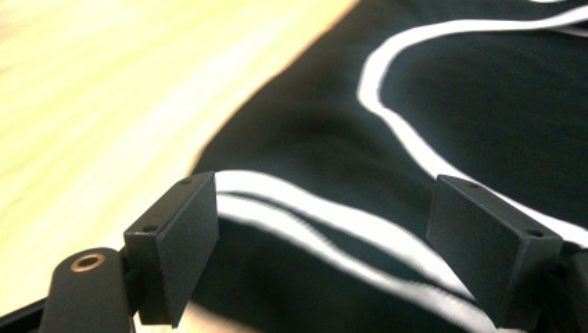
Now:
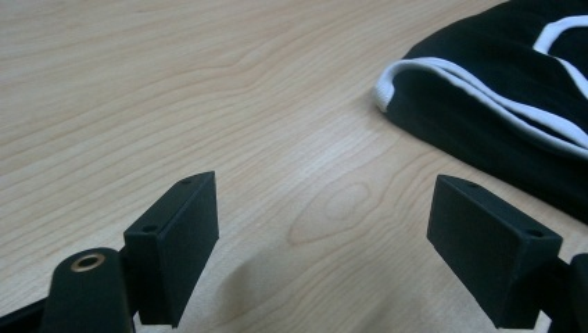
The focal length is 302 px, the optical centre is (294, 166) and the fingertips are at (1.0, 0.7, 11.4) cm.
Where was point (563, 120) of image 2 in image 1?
[394, 227]
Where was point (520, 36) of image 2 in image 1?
[339, 88]
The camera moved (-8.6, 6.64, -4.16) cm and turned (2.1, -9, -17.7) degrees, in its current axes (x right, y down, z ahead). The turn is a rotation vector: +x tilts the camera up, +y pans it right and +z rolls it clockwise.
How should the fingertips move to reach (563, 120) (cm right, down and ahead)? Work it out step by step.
In image 1: (394, 227)
Lens distortion: small
Without the rotation = (394, 227) rotated by (-2.1, 9, 17.7) degrees = (423, 280)
Disparity in y = 280 - 120 = 160 px
Pixels from centre = 280 - 166 = 114 px
Depth = (focal length · move down - pixels from centre · move ahead) / disparity = (302 · 6.64 - 114 · (-4.16)) / 160 = (2005.28 - (-474.24)) / 160 = 2479.52 / 160 = 15.5 cm
Right of the camera ≈ 14.0 cm
Down from the camera ≈ -2.4 cm
From the fingertips = (right, down, depth) - fingertips = (14.0, -2.4, 15.5) - (1.0, 0.7, 11.4) = (13.0, -3.1, 4.1) cm
Between the fingers? no
